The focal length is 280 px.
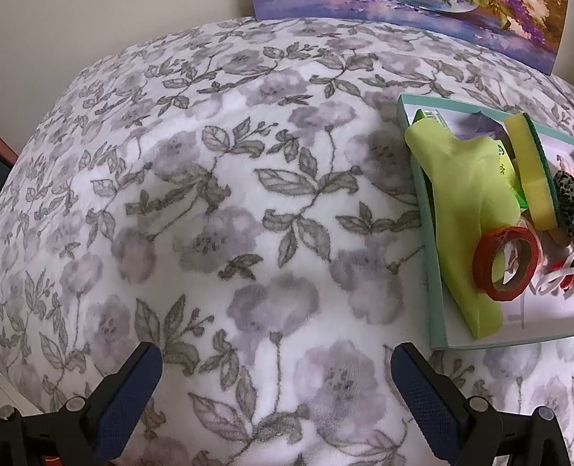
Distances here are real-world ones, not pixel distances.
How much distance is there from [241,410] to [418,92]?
0.370 metres

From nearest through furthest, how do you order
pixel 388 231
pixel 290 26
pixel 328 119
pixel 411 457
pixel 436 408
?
pixel 436 408 → pixel 411 457 → pixel 388 231 → pixel 328 119 → pixel 290 26

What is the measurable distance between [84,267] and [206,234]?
5.83 inches

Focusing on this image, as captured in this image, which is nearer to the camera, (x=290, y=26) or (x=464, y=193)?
(x=464, y=193)

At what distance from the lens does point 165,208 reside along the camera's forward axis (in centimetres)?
25.2

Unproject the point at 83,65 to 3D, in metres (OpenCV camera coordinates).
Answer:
(-0.547, -0.491, 0.522)

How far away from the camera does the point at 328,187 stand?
0.237 meters

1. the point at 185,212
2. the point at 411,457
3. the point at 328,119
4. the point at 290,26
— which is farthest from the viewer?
the point at 290,26

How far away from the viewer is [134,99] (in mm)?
357

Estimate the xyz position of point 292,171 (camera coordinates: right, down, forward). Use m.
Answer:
(0.006, -0.056, 0.250)

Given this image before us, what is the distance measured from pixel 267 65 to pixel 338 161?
19.8cm

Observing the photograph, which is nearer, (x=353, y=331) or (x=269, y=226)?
(x=353, y=331)

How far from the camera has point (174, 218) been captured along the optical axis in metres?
0.246

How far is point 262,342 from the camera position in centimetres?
19.0

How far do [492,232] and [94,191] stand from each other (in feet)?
1.311

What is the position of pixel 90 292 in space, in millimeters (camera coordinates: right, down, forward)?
(-196, 54, 226)

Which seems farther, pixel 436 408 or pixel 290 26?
pixel 290 26

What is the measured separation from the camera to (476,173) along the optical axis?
0.511ft

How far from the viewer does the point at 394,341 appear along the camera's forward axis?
179 mm

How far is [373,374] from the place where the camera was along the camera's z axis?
0.560ft

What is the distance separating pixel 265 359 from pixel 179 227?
0.138 metres

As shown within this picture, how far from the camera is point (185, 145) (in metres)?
0.283

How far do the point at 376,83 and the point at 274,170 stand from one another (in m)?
0.177
